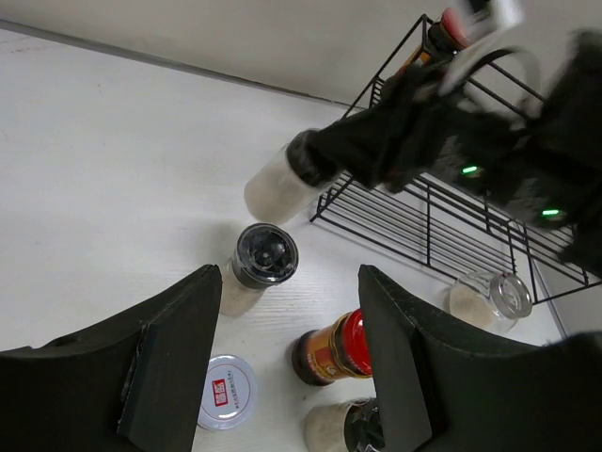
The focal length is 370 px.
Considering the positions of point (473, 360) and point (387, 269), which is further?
point (387, 269)

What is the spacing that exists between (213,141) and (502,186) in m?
0.406

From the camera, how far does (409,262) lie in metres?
0.605

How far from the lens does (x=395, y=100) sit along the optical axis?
0.264m

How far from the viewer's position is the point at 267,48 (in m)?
0.594

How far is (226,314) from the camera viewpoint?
0.429 m

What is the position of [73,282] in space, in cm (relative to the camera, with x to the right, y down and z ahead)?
(-23.9, 5.3, 37.9)

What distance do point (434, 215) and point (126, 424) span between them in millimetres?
683

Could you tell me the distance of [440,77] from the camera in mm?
255

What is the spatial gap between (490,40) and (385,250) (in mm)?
397

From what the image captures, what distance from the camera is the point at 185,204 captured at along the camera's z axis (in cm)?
47.4

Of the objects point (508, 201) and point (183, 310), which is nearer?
point (183, 310)

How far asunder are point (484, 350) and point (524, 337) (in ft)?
2.342

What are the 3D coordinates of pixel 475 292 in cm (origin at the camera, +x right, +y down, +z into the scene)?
(25.4, 9.0, 54.2)

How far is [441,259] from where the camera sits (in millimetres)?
644

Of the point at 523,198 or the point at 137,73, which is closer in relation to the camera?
the point at 523,198

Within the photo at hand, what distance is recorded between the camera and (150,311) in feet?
0.307

